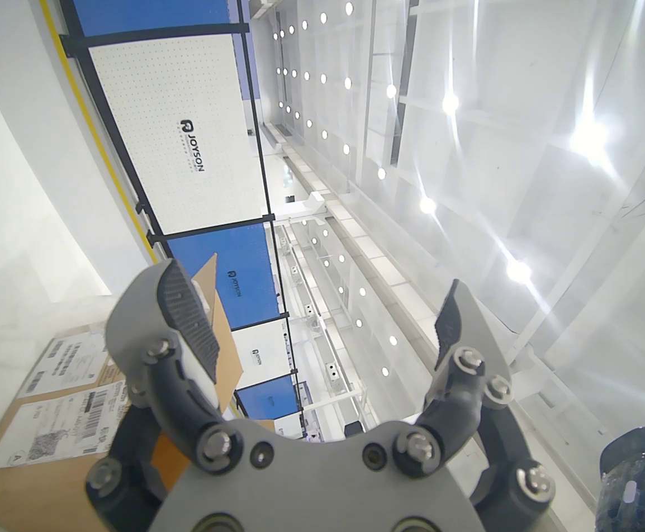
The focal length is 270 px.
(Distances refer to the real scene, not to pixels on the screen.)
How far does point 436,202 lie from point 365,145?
120.41 inches

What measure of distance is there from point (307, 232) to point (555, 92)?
7.271 metres

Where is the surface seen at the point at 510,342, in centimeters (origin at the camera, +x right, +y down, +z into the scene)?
(321.2, 130.9, 450.6)

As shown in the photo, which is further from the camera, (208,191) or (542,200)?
(542,200)

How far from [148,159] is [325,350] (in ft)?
20.710

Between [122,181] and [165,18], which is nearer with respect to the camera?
[165,18]

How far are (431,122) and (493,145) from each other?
5.013 ft

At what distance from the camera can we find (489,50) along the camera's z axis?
12.885 feet

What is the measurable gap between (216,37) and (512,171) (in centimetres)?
438.2

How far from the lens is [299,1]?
783.1cm

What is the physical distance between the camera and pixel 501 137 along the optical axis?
4.135m

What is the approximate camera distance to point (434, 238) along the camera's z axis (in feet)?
19.847

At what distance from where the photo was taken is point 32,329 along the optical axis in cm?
32.2

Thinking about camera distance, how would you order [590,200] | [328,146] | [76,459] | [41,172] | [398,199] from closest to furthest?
[76,459] → [41,172] → [590,200] → [398,199] → [328,146]

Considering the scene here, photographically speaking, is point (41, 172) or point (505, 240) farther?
point (505, 240)

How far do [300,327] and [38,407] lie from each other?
24.499ft

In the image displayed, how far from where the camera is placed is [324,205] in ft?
29.870

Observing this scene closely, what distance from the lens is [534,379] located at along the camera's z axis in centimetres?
399.0

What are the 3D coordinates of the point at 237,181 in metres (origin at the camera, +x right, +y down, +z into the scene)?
(-0.770, -0.769, 2.393)

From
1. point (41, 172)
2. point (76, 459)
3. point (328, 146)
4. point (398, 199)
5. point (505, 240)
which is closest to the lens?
point (76, 459)

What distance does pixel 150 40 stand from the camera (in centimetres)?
164.1

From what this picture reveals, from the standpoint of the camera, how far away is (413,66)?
5399 millimetres

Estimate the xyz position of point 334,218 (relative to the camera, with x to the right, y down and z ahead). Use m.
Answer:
(0.414, -1.600, 8.990)
